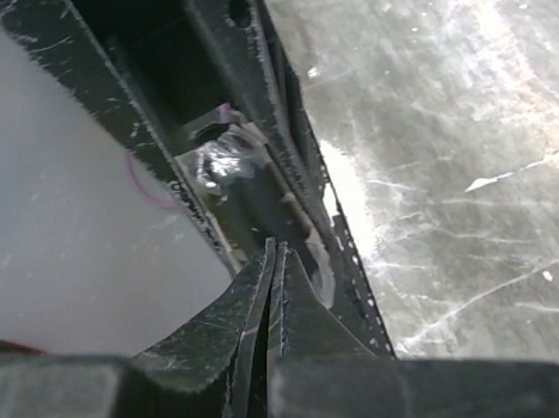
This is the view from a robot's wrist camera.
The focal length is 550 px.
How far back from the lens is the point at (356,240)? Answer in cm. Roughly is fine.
Approximately 48 cm.

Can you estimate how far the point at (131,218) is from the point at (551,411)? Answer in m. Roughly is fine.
Approximately 0.56 m.

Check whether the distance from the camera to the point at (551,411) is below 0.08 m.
Yes.

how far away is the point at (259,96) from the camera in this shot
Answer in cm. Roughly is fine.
Approximately 17 cm.

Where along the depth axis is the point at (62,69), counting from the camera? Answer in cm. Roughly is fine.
Approximately 16 cm.

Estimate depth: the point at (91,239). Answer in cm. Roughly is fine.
Approximately 58 cm.

